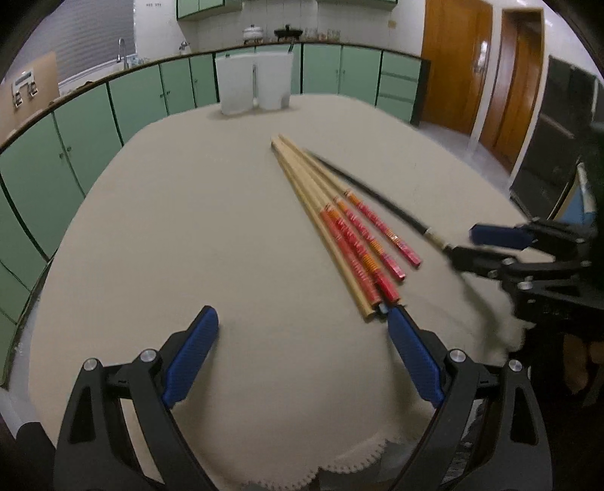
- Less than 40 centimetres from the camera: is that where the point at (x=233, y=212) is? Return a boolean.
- true
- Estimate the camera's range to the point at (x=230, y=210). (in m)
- Maybe 0.181 metres.
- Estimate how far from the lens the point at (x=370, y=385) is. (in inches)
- Maybe 3.8 inches.
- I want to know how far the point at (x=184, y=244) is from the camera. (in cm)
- About 15.5 centimetres.
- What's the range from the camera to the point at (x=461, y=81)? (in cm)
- Roughly 174.8 centimetres.
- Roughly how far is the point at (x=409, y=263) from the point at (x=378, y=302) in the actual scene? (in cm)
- The distance is about 4.4 centimetres.
